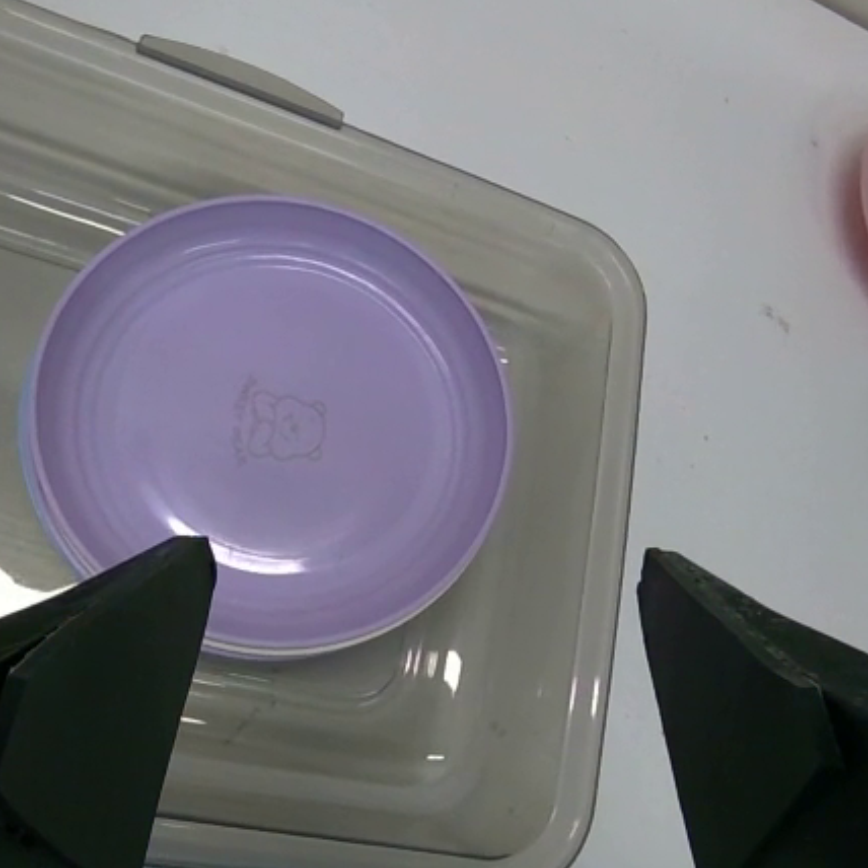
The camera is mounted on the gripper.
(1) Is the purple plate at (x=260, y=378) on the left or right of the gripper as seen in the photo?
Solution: left
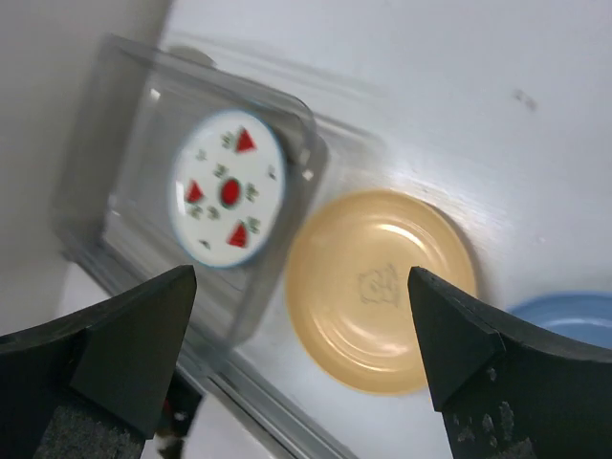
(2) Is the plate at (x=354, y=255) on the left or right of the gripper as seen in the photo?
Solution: right
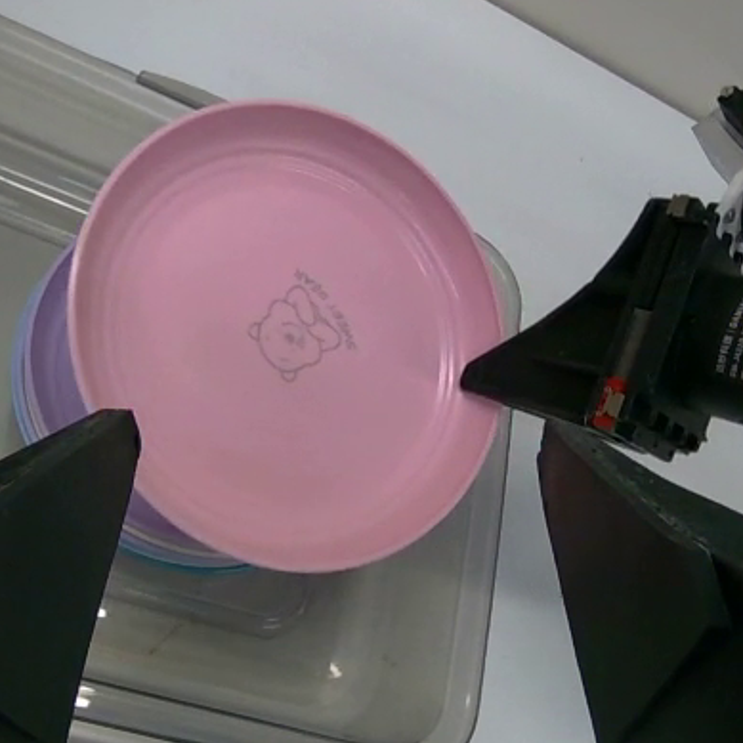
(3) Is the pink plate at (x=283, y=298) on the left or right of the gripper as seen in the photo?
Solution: left
